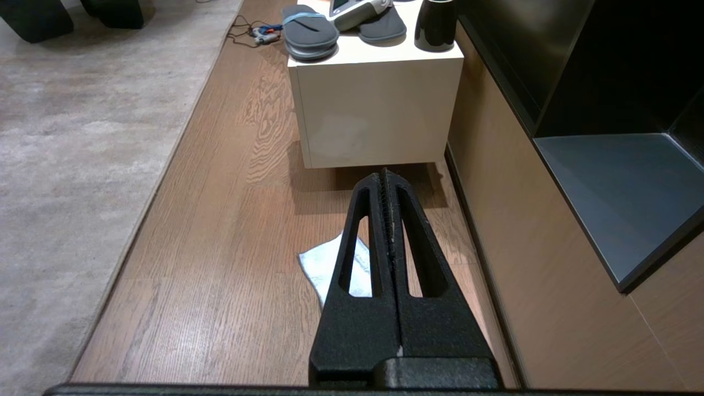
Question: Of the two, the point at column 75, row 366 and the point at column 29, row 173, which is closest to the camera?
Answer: The point at column 75, row 366 is closest.

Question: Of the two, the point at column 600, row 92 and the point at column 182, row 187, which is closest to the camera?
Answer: The point at column 600, row 92 is closest.

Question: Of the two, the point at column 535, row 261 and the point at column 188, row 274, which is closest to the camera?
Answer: The point at column 535, row 261 is closest.

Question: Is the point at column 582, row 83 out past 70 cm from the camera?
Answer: no

